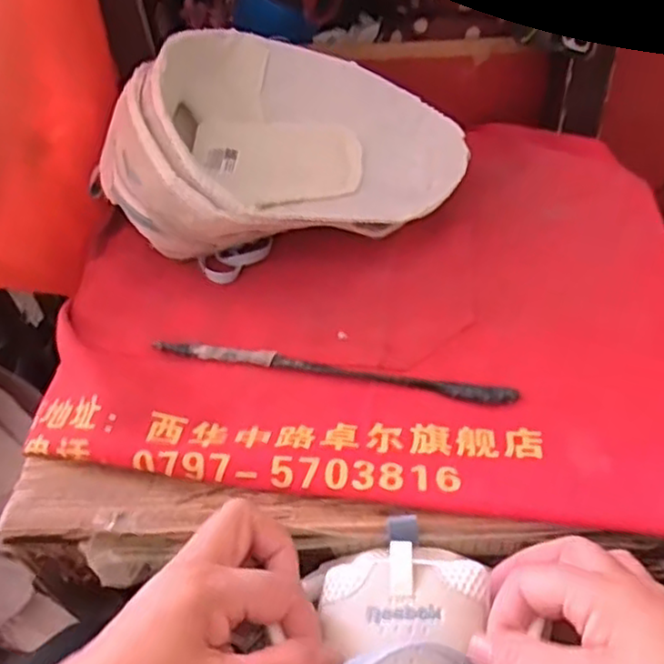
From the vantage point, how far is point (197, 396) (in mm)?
434

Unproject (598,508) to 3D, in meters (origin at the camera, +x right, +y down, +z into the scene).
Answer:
(0.139, 0.092, 0.358)

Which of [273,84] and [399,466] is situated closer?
[399,466]

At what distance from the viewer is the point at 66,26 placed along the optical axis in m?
0.49

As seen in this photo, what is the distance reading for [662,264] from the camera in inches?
18.42

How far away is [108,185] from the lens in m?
0.49

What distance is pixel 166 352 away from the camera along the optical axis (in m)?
0.46

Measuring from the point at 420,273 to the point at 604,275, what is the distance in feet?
0.41

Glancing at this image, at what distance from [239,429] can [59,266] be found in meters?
0.26

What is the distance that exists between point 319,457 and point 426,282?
15.8 centimetres

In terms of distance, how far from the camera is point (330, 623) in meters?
0.33

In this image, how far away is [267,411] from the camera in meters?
0.42

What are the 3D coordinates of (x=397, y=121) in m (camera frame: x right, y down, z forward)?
(0.050, -0.160, 0.520)

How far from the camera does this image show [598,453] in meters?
0.38

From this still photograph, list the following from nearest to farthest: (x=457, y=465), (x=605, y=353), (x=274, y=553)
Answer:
(x=274, y=553), (x=457, y=465), (x=605, y=353)

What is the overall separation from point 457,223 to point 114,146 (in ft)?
0.83

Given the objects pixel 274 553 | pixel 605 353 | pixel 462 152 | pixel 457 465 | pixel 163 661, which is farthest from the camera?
pixel 462 152

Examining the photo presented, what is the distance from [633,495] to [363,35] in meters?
0.43

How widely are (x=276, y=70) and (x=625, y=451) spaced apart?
372 millimetres

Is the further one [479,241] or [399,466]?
[479,241]

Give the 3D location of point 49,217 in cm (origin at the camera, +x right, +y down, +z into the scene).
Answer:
(-22.8, -9.2, 55.4)

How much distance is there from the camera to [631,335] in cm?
43.1

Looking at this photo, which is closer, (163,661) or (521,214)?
(163,661)
